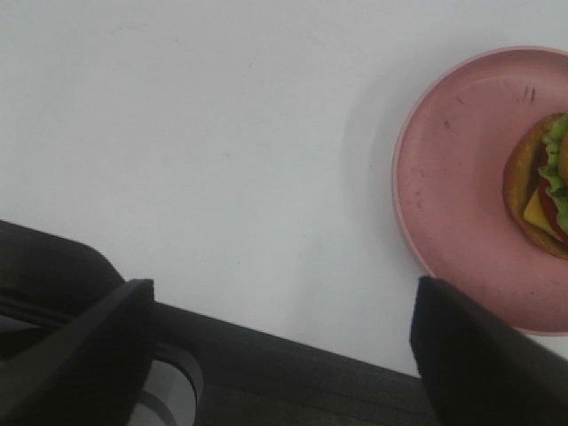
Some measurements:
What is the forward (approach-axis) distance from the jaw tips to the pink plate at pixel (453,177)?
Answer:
About 21.4 cm.
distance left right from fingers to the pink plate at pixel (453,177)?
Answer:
Right 13.2 cm.
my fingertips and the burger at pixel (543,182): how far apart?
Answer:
About 23.9 cm.
